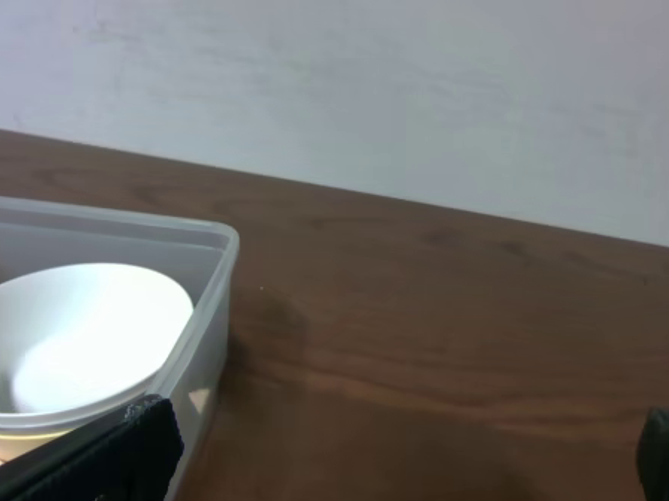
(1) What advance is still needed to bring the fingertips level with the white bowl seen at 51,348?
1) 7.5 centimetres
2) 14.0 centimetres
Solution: 2
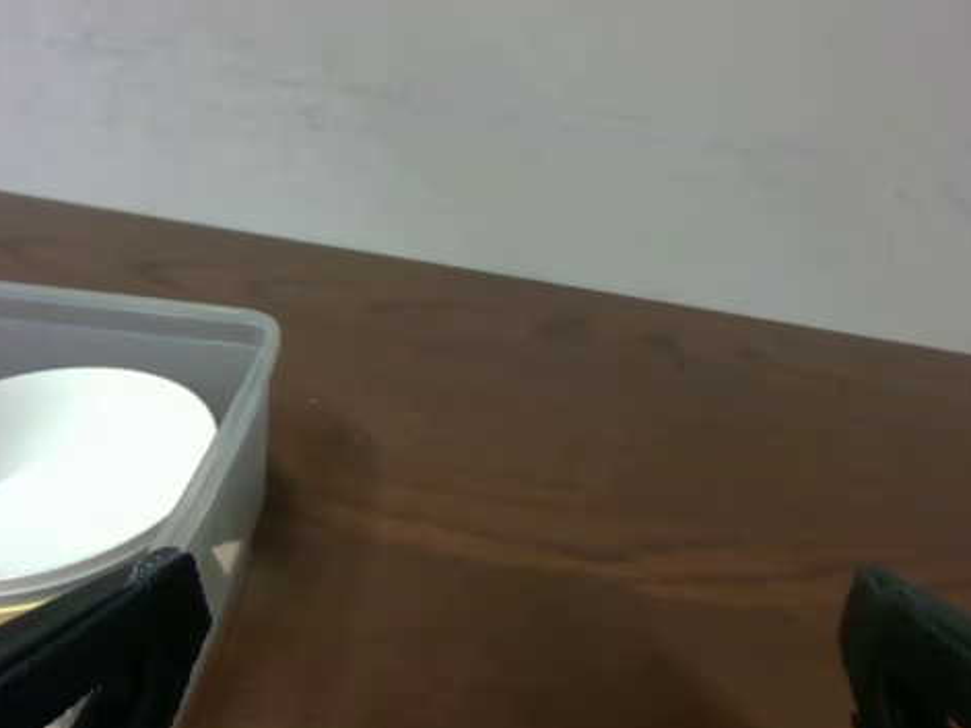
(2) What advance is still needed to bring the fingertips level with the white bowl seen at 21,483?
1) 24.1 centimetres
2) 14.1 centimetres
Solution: 2
